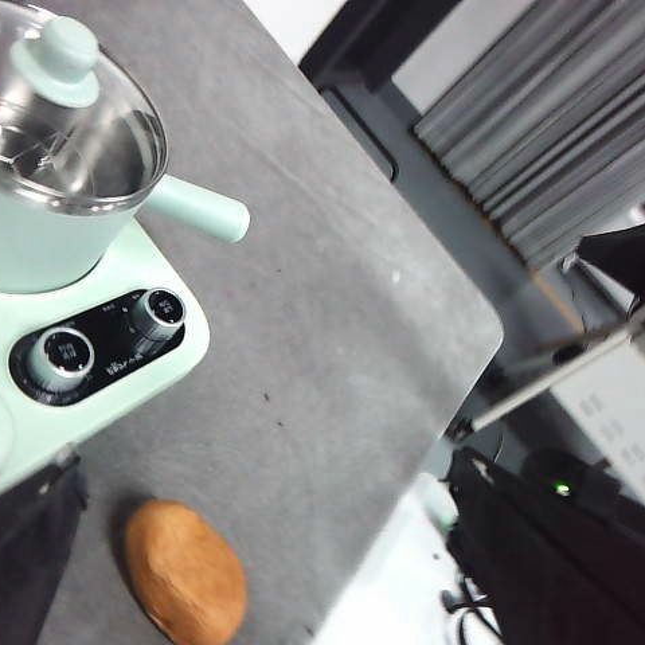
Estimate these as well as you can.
are the fingers sitting to the left of the pot at 0,171? Return a boolean.
False
In reach or out of reach: with a 20cm straight-line reach from the fingertips, is the lid within reach? Return a boolean.
False
Would moving the gripper ahead by 10cm carry its fingertips past the pot at 0,171? Return a boolean.
False
